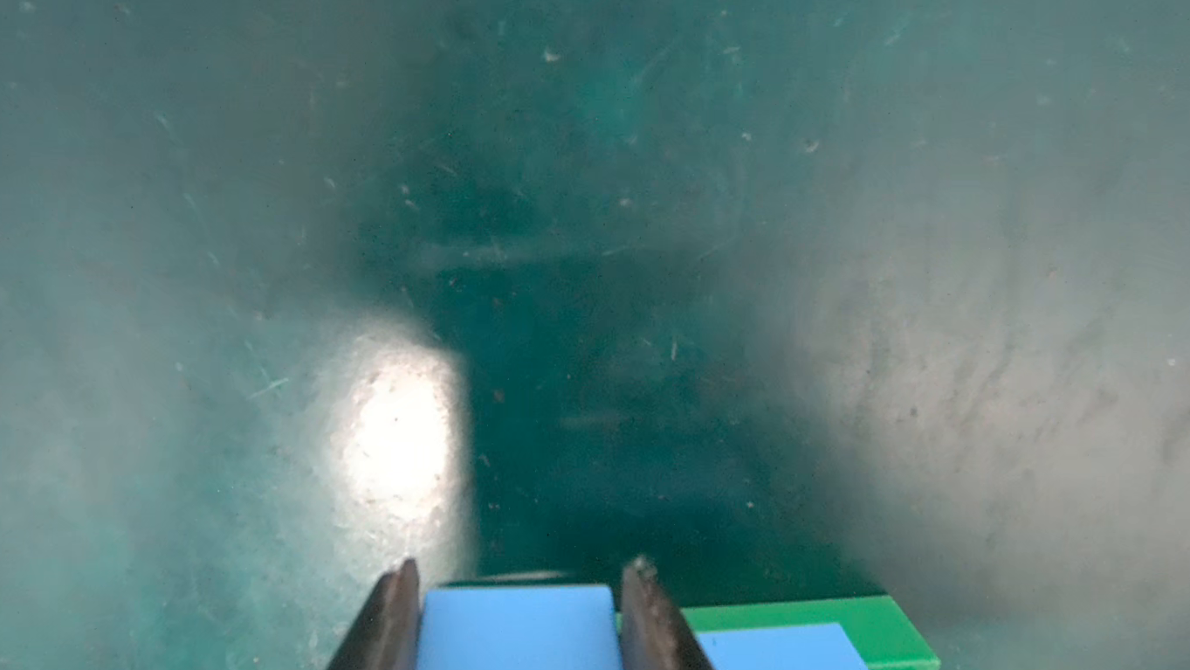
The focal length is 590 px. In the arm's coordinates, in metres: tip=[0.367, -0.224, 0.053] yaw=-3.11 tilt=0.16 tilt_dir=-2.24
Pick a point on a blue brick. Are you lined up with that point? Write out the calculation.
Blue brick: at (516, 646)
Going straight down, the gripper lands at: (527, 617)
Gap right in the image ≈ -0.003 m
Gap up in the image ≈ 0.001 m
Image right, in the arm's axes = (cos(yaw), sin(yaw)) = (cos(-3.11), sin(-3.11)) = (-1.000, -0.032)
Image up, in the arm's axes = (-sin(yaw), cos(yaw)) = (0.032, -1.000)
Move = gap right × image right + gap up × image up = -0.003 × (-1.000, -0.032) + 0.001 × (0.032, -1.000) = (0.003, -0.001) m
Target = tip + move = (0.367, -0.224) + (0.003, -0.001) = (0.370, -0.225) m
Length of the move = √(0.003² + (-0.001)²) = 0.003 m
Lined up (within 0.02 m)? 0.003 < 0.02, so yes
